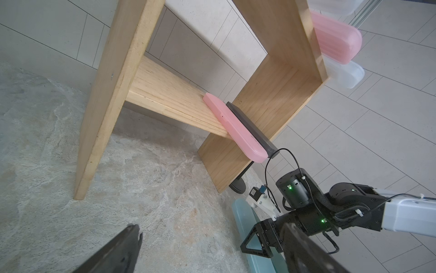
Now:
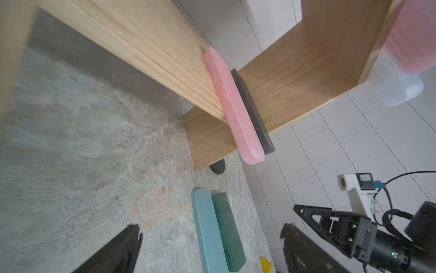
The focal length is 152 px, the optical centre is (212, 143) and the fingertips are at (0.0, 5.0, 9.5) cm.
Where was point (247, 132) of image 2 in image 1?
[247, 139]
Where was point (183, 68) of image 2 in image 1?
[192, 109]
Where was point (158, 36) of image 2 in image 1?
[173, 96]
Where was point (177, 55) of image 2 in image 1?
[186, 103]
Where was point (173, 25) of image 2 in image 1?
[179, 87]
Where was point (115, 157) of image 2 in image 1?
[154, 190]
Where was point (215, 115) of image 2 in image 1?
[220, 134]
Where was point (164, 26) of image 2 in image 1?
[175, 90]
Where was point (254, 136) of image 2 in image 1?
[254, 141]
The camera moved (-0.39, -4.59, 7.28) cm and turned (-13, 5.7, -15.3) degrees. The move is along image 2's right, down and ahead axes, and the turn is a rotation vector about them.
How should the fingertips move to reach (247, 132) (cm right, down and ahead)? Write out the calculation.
Same point in image 1: (247, 139)
Lens distortion: small
Without the rotation = (247, 139) rotated by (13, -5.7, 15.3) degrees = (237, 112)
Disparity in y = 112 − 132 = -20 px
Pixels from centre = 112 − 143 = -31 px
Depth = (focal length × move down − pixels from centre × move ahead) ÷ disparity = (152 × (-4.59) − (-31) × 7.28) ÷ (-20) = (-697.68 − (-225.68)) ÷ (-20) = -472 ÷ (-20) = 23.6 cm
Right of the camera = (x − centre x) × depth ÷ focal length = (247 − 212) × 23.6 ÷ 152 = 5.4 cm
Down from the camera = (y − centre y) × depth ÷ focal length = (132 − 143) × 23.6 ÷ 152 = -1.7 cm
Offset = (right, down, depth) − fingertips = (5.4, -1.7, 23.6) − (0.0, 5.0, 9.5) = (5.4, -6.7, 14.1) cm
Would closing now pinch that exact spot? no
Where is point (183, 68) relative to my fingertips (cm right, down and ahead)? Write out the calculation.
Same point in image 1: (192, 109)
Lens distortion: small
Without the rotation = (192, 109) rotated by (13, -5.7, 15.3) degrees = (190, 63)
Disparity in x = 190 − 183 = 7 px, too small to triangulate
Estimated depth ≈ 19.1 cm
Right of the camera ≈ -3.6 cm
Down from the camera ≈ -8.8 cm
Offset = (right, down, depth) − fingertips = (-3.6, -8.8, 19.1) − (0.0, 5.0, 9.5) = (-3.6, -13.8, 9.6) cm
Would closing now pinch that exact spot? no
